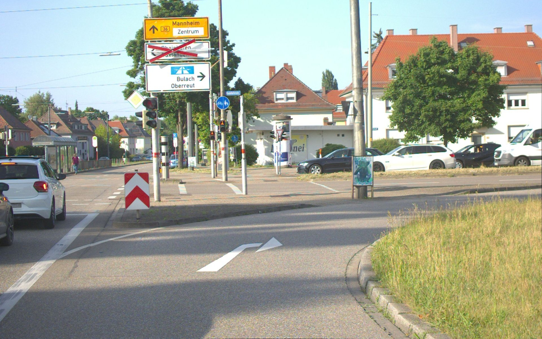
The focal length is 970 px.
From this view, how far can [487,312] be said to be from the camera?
797cm

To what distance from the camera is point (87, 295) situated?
10390 mm

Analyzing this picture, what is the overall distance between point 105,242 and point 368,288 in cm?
669

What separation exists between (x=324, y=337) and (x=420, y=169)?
36032 millimetres

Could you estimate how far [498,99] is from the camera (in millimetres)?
70437

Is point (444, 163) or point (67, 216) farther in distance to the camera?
point (444, 163)

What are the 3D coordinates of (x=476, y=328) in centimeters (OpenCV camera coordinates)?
(157, 122, 732)

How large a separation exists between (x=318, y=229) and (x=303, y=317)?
9.71m

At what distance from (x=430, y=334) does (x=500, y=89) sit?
64.4 m

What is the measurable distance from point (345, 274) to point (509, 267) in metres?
2.48

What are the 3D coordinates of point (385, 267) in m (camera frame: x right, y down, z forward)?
(1.36, 1.17, 11.28)

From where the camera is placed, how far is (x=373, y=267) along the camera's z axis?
39.1 ft

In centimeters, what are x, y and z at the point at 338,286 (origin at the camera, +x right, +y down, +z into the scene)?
(80, 138, 1114)

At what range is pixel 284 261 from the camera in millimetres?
13703

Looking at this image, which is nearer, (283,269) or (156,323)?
(156,323)

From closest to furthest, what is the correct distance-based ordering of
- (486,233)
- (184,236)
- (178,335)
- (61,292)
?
(178,335) → (61,292) → (486,233) → (184,236)

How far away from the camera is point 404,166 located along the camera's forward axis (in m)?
46.8

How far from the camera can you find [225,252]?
15039mm

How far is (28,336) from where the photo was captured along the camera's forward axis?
822 centimetres

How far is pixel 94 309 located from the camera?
31.2 feet

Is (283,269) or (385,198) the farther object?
(385,198)

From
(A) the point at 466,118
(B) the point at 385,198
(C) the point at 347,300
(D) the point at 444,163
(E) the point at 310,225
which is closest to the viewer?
(C) the point at 347,300

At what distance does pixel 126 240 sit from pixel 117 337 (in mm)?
8874
